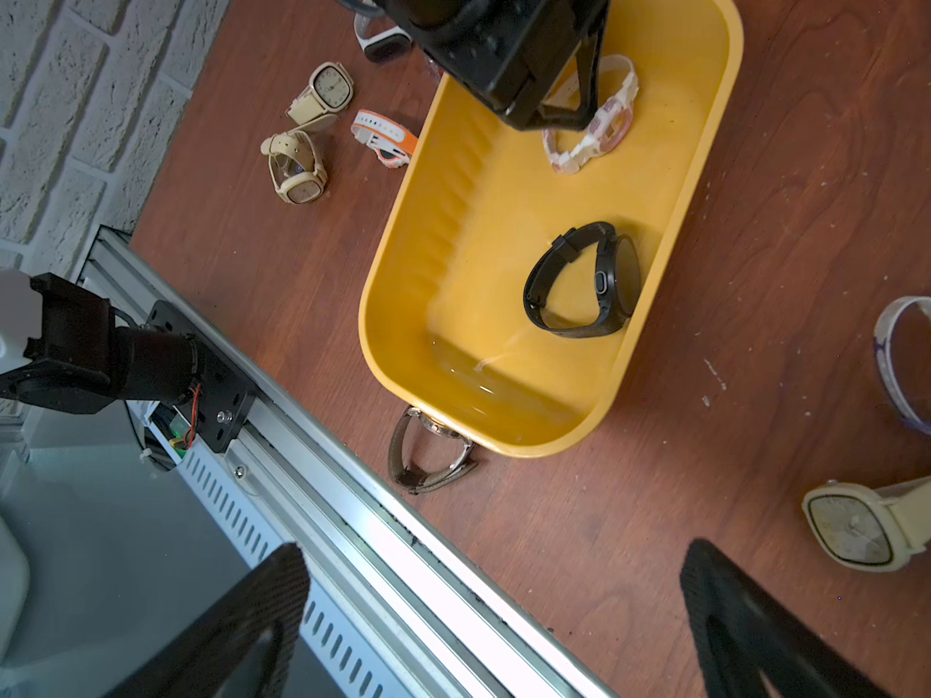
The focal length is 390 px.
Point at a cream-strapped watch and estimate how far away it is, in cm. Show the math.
Position in the image: (300, 185)
Opposite edges: (283, 134), (308, 202)
Apparent span = sqrt((308 - 283)^2 + (202 - 134)^2) = 72 px
Physical span: about 6.0 cm
Depth = focal length * physical span / apparent span = 390 * 6.0 / 72 = 32.5 cm
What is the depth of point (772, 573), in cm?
20.1
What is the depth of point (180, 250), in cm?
44.8
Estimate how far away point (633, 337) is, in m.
0.182
